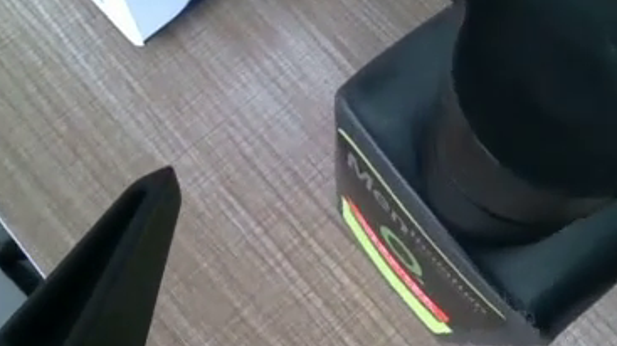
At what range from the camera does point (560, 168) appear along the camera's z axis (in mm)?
69

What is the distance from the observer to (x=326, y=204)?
20.4cm

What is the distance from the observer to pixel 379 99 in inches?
4.17

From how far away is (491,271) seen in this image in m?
0.099

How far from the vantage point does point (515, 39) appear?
0.071m

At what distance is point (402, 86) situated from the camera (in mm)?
105

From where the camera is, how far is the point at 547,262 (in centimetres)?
9.8

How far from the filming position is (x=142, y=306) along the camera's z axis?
101 mm

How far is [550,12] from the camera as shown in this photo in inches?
2.80
